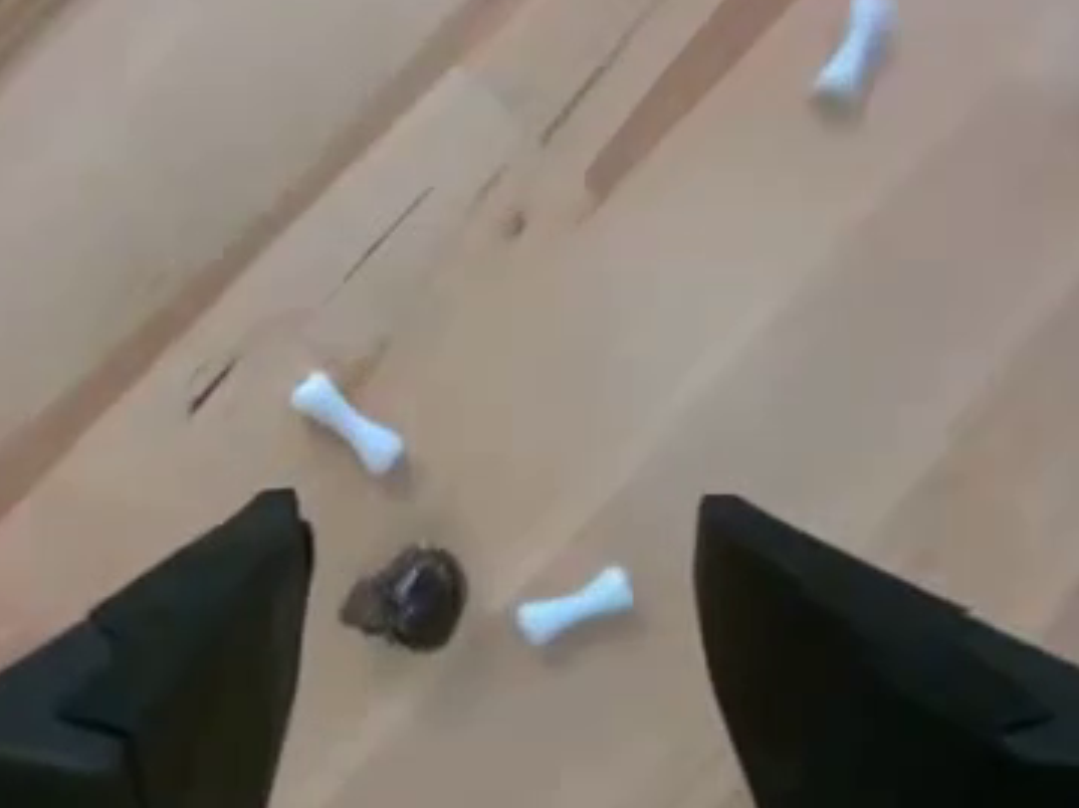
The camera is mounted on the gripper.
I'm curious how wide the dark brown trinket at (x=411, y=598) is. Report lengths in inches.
Approximately 0.8 in
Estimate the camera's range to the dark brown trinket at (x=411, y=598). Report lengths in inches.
Approximately 7.6 in
